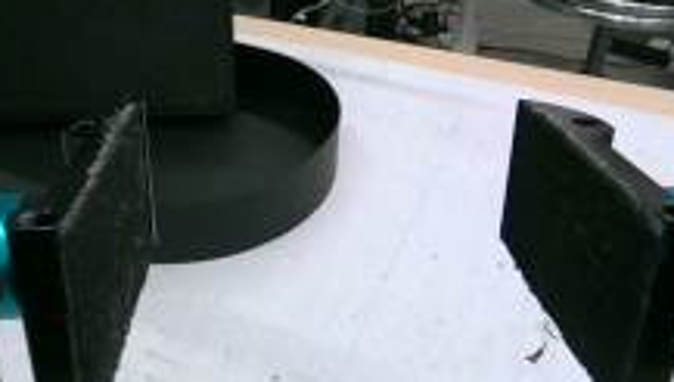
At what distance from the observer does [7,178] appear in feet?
0.87

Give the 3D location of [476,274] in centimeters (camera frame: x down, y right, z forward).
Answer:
(3.4, 5.5, 27.6)

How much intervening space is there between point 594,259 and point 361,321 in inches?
6.56

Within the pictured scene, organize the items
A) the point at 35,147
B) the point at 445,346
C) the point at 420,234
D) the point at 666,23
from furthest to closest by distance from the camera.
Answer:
the point at 666,23, the point at 35,147, the point at 420,234, the point at 445,346

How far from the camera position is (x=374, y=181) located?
32.6 centimetres

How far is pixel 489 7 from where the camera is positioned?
93.15 inches

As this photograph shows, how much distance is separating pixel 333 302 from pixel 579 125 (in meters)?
0.17

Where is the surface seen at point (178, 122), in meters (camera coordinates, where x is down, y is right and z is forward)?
(-0.037, -0.087, 0.362)

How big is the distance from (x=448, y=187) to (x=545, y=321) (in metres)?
0.09

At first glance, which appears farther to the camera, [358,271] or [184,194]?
[184,194]

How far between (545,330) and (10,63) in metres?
0.28

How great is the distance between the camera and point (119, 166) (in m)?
0.09

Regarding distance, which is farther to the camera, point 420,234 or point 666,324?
point 420,234

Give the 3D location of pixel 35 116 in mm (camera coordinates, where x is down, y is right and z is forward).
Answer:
(-39, -159, 343)

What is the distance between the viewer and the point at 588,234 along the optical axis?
9.2 cm

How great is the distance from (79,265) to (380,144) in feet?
0.94

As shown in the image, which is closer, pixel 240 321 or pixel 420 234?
pixel 240 321

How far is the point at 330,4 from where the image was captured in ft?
5.84

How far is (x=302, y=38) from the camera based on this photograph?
499 mm

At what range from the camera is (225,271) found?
268 millimetres

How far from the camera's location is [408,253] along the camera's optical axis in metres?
0.28

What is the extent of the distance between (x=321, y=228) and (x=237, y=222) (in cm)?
4.3

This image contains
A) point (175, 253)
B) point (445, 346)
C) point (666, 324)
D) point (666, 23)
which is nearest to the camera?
point (666, 324)
